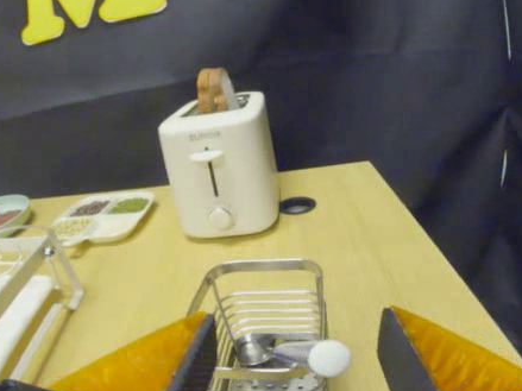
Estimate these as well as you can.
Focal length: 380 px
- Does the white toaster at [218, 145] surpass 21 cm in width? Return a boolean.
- False
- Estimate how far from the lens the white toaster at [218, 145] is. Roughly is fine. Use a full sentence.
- In this image, the depth of the white toaster at [218, 145] is roughly 16 in.
